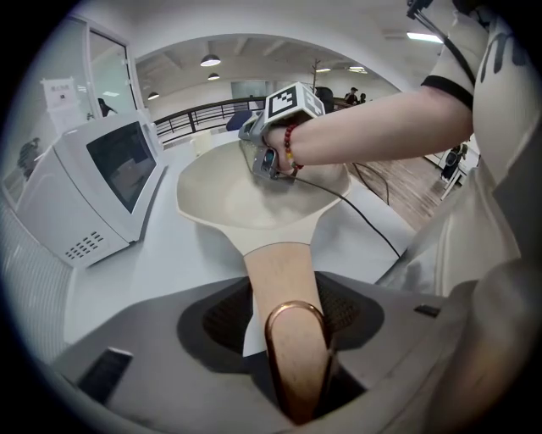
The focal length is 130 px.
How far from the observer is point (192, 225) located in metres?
0.229

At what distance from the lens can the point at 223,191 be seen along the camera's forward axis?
27.6cm

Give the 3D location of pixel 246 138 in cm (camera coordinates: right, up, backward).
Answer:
(-6.5, 15.9, -24.4)

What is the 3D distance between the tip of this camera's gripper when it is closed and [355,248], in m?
0.152

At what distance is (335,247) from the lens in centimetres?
19.9

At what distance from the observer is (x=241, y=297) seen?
86 mm

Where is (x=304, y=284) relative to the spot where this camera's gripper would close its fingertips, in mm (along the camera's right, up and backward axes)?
(14, -6, 12)

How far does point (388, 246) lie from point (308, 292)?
0.684ft

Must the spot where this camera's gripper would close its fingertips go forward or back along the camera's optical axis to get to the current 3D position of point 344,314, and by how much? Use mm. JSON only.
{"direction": "back", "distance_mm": 44}

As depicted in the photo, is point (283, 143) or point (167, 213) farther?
point (167, 213)

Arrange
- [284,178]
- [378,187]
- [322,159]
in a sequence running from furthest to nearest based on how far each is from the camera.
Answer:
[378,187] > [284,178] > [322,159]

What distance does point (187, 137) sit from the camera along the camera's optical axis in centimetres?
236.1

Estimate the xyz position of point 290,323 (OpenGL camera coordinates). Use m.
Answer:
(0.009, -0.083, -0.079)

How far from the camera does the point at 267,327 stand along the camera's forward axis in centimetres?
7.8

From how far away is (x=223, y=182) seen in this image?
0.283 m

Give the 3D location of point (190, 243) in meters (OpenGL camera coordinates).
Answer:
(-0.159, -0.055, -0.203)

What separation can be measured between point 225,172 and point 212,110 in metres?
4.281

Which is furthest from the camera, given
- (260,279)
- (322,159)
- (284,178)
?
(284,178)

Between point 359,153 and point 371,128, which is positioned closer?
point 371,128

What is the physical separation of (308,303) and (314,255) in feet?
0.354

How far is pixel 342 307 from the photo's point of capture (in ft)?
0.225

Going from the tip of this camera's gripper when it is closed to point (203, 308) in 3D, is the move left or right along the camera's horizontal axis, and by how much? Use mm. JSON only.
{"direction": "left", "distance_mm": 48}

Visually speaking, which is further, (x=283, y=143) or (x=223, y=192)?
(x=223, y=192)

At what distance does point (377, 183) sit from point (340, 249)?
7.037 ft

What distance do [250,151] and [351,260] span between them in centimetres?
29.4

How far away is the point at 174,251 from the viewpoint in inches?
7.50

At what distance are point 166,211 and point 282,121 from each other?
1.069 ft
